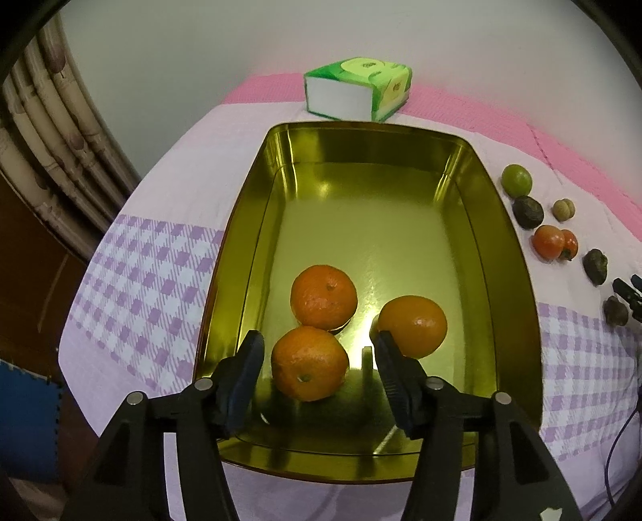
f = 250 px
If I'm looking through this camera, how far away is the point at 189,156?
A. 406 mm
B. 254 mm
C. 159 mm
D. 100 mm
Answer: B
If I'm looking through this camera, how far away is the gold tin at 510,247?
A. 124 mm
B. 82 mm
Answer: A
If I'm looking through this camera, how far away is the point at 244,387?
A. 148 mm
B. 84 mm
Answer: B
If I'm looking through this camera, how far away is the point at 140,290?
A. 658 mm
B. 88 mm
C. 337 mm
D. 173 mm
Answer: D
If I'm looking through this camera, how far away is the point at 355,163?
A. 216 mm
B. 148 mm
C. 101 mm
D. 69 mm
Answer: A
